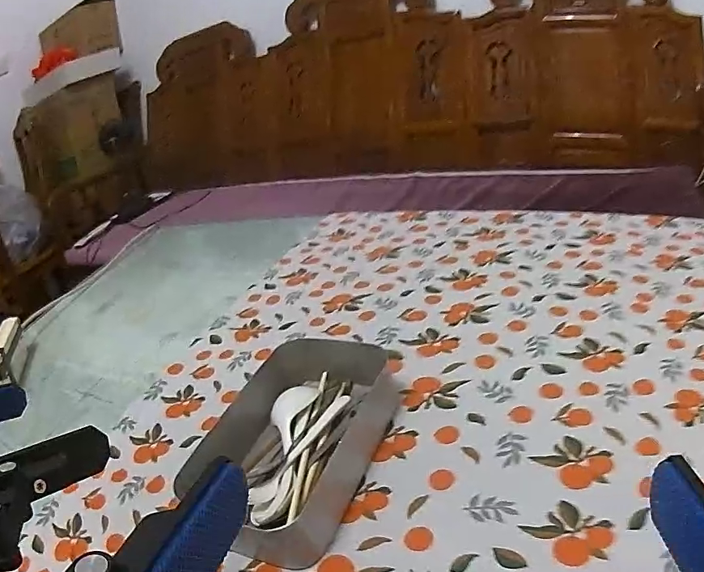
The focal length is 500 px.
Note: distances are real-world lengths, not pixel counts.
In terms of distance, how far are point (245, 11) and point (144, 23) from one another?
0.61 meters

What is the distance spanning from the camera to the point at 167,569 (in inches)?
3.04

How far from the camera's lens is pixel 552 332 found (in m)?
0.49

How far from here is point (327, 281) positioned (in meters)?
0.71

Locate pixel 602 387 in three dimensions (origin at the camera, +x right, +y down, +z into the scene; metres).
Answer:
(0.223, 0.091, 0.401)

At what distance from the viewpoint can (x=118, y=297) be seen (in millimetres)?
870

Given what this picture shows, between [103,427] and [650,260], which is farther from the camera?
[650,260]

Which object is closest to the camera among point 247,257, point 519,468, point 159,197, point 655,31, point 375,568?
point 375,568

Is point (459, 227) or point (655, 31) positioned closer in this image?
point (459, 227)

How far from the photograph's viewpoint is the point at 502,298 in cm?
57.0

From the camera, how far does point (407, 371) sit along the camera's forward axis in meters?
0.49

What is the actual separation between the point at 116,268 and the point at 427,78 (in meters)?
1.02

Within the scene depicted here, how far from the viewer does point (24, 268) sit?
5.479 feet

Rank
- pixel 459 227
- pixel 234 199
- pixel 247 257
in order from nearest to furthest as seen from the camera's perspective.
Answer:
pixel 459 227 < pixel 247 257 < pixel 234 199

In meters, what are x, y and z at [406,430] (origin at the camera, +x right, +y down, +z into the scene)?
(0.046, 0.126, 0.422)

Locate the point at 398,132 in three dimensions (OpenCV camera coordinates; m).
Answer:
(0.132, -0.479, 1.501)

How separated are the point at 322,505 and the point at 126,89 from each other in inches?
91.18

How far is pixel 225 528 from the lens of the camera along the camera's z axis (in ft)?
0.34

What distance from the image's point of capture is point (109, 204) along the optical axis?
1909 millimetres

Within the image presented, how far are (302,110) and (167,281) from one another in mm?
986

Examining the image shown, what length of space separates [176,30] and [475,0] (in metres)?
1.26

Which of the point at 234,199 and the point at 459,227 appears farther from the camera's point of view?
the point at 234,199

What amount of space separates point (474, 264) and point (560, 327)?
187mm
